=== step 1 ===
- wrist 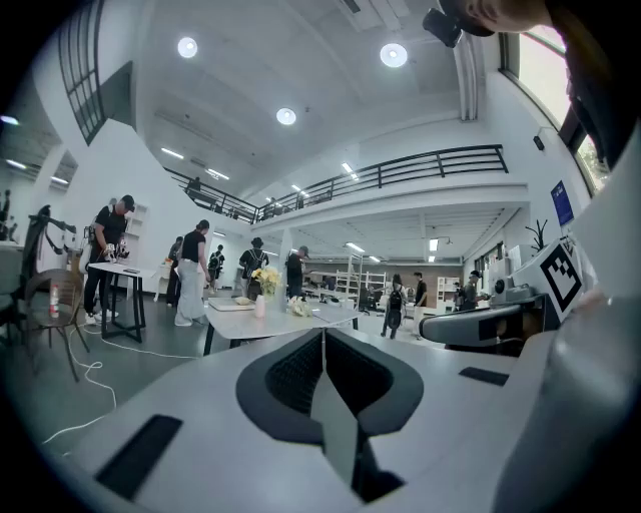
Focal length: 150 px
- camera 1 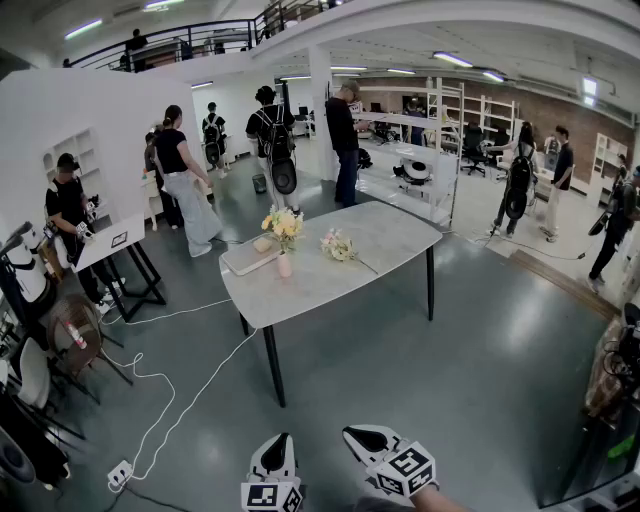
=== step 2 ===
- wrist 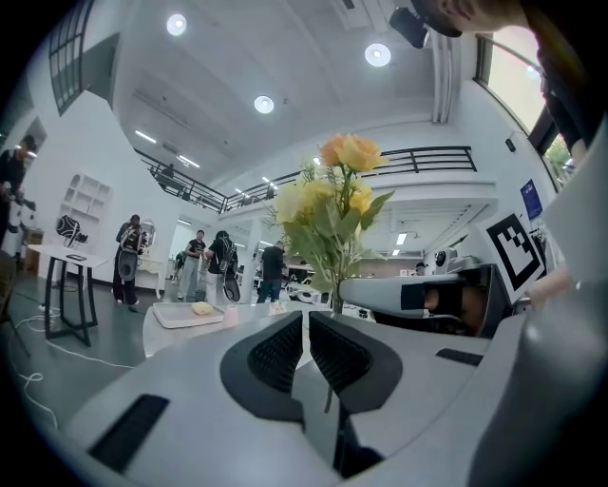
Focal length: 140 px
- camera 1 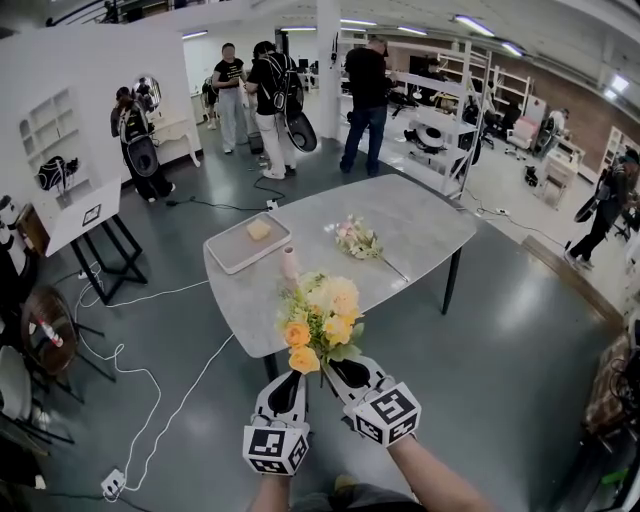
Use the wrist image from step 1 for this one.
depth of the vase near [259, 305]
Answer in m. 0.76 m
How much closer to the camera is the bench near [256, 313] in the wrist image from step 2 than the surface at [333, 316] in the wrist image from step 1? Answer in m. 0.24 m
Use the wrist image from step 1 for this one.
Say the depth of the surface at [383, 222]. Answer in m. 3.46 m
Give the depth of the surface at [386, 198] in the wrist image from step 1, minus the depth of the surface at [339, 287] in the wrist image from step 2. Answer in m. 2.40 m
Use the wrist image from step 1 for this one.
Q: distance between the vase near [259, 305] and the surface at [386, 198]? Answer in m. 2.67 m
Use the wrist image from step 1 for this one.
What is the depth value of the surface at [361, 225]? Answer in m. 3.78 m
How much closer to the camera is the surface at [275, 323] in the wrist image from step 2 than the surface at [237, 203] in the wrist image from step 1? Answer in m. 4.80 m
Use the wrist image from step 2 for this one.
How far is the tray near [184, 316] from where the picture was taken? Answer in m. 0.45 m
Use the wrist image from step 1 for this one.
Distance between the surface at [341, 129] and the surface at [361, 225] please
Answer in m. 2.65 m
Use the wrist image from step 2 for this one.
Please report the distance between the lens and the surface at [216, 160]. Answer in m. 4.57 m
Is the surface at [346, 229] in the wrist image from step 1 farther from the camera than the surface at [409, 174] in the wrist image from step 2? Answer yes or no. yes
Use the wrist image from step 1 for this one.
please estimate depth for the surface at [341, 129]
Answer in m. 3.28 m
